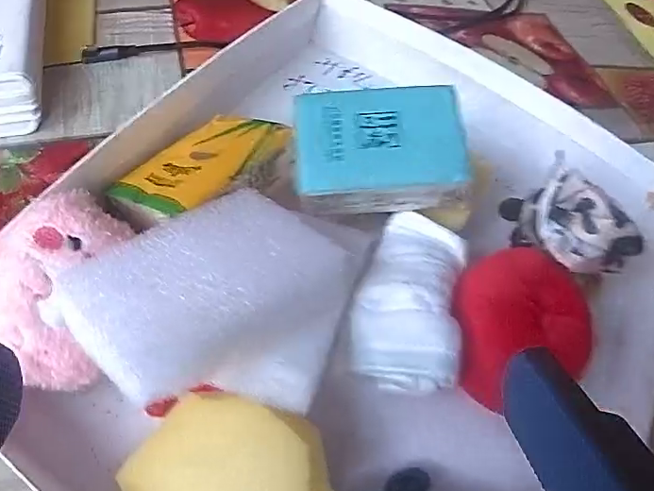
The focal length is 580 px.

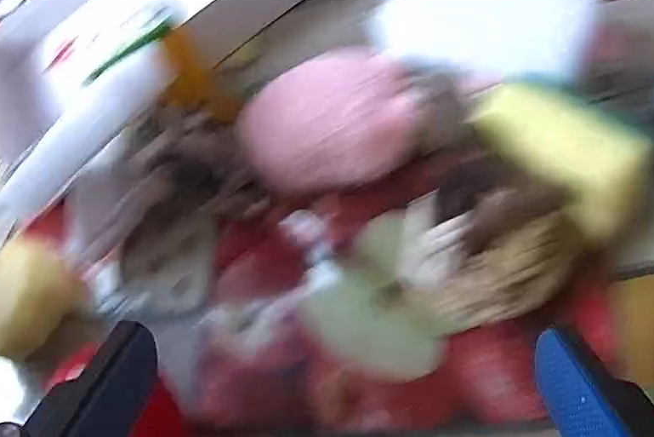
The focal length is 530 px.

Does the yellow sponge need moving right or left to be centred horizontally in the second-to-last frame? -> right
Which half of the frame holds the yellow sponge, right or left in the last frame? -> right
